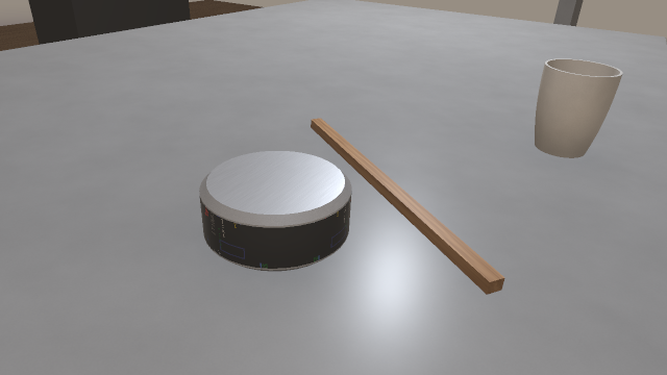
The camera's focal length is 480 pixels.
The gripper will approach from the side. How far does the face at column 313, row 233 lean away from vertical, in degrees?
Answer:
0
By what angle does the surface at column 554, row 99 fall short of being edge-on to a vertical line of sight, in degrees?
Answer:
4
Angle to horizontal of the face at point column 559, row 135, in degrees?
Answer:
80
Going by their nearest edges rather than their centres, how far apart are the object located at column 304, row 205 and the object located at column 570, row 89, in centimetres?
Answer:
20
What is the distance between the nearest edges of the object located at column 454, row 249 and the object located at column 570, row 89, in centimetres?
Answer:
15
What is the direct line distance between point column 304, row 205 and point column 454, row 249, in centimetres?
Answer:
9
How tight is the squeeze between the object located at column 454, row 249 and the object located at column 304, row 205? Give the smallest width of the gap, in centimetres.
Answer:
4
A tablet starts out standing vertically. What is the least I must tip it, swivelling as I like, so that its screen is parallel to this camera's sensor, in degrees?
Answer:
28
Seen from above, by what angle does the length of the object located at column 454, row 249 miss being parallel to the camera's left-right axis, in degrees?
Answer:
66
